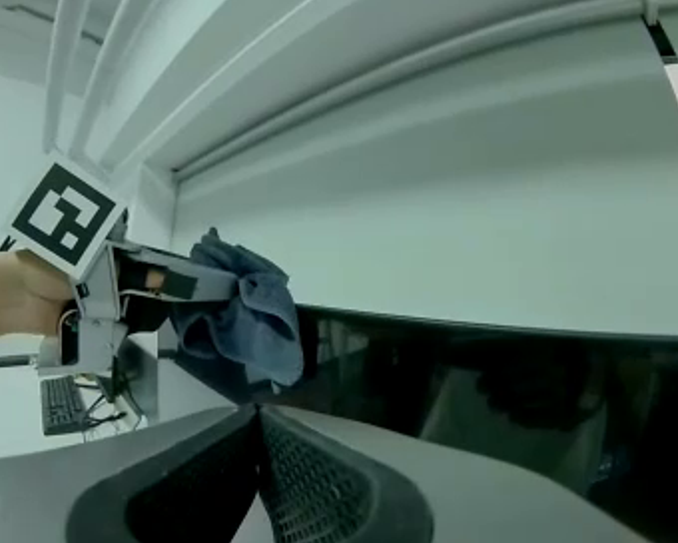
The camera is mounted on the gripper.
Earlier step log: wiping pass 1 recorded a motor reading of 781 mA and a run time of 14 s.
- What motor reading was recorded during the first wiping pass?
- 781 mA
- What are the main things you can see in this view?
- Cloth, grippers, black-and-white marker, hand, dark glossy screen, keyboard, cables, pipes
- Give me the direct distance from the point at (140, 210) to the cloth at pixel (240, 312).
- 138.0 centimeters
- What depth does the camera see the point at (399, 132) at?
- 66.8 centimeters
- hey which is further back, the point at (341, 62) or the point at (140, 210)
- The point at (140, 210)
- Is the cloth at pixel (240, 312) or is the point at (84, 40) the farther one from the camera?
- The point at (84, 40)
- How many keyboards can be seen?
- There is one keyboard in view.
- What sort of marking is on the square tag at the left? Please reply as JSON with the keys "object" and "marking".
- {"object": "square tag", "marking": "black-and-white blocky code pattern"}
